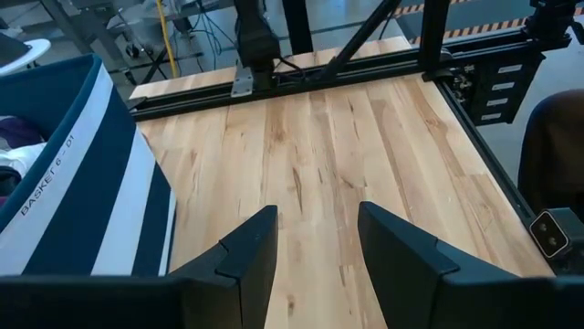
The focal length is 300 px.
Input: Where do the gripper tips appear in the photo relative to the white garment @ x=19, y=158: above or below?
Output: Below.
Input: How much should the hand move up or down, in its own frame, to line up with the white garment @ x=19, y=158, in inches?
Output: Down 1.9 inches.
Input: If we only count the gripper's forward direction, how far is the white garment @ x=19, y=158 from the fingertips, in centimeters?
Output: 22.2 centimeters.
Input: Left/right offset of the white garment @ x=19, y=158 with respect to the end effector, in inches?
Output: Left 12.9 inches.
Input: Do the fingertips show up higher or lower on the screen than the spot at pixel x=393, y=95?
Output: Lower.
